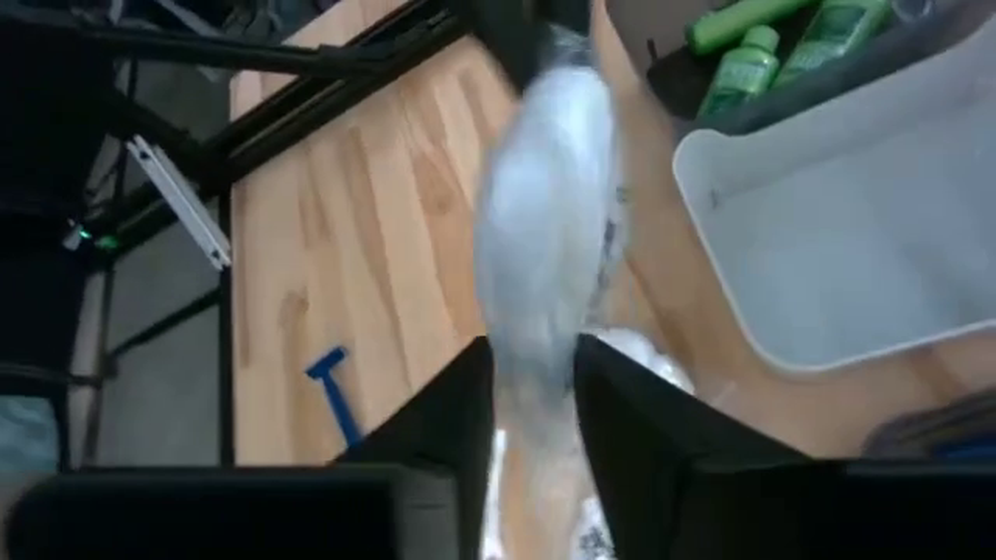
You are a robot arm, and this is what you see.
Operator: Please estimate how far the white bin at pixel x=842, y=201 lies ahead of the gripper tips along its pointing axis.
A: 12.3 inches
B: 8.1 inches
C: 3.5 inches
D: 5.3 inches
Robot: B: 8.1 inches
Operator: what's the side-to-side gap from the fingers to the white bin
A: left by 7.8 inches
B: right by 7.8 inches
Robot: B: right by 7.8 inches
